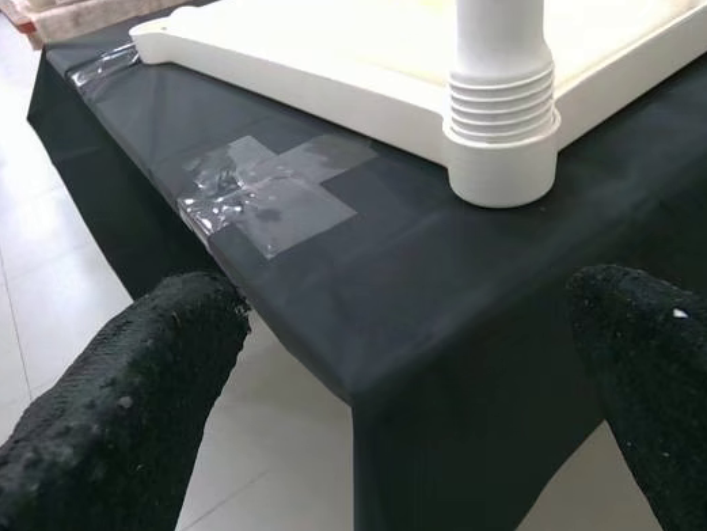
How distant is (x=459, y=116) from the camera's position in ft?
0.88

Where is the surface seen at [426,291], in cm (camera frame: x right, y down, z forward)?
(3.2, 1.1, 23.7)

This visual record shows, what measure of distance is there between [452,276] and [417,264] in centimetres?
1.9

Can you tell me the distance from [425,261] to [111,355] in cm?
19.2

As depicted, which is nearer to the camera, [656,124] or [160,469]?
[160,469]

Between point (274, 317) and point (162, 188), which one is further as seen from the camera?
point (162, 188)

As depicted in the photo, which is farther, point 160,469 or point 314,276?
point 314,276

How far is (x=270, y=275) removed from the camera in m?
0.27

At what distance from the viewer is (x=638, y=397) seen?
0.08 m

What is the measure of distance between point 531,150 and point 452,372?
0.11 m

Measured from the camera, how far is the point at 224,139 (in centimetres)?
41.2

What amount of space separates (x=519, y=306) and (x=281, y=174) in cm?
18.2

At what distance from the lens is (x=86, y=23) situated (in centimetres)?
110.9

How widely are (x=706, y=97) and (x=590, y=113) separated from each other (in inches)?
3.03

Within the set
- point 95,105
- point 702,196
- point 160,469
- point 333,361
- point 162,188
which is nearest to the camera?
point 160,469

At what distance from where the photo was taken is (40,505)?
55 mm

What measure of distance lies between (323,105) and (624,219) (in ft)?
0.75

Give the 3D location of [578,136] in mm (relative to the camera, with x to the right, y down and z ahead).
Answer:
(128, -73, 307)

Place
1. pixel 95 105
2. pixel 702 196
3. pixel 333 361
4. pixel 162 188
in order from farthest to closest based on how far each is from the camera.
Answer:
pixel 95 105 → pixel 162 188 → pixel 702 196 → pixel 333 361

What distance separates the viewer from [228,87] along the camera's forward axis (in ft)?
1.67

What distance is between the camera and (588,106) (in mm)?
302

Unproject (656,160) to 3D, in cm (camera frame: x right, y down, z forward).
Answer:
(15.7, -5.4, 28.0)

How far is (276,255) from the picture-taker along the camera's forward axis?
278mm
